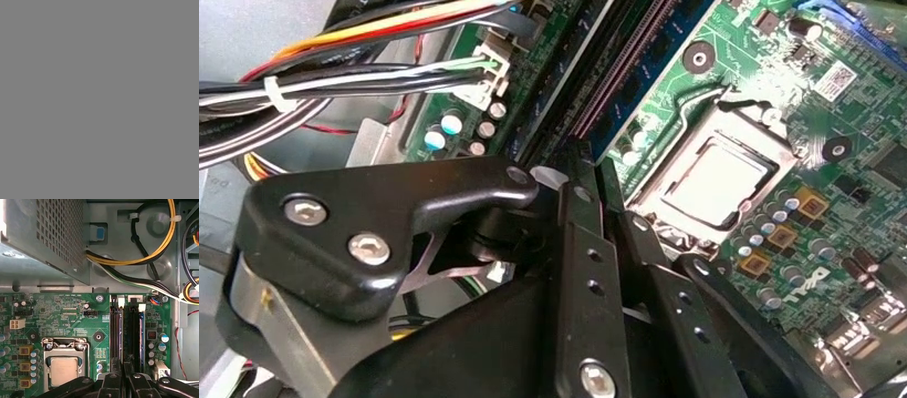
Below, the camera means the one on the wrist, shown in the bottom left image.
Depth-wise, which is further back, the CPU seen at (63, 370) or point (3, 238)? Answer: the CPU seen at (63, 370)
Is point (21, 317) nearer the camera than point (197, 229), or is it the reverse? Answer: point (197, 229)
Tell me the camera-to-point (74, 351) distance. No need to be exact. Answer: roughly 182 mm
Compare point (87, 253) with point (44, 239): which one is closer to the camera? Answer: point (44, 239)
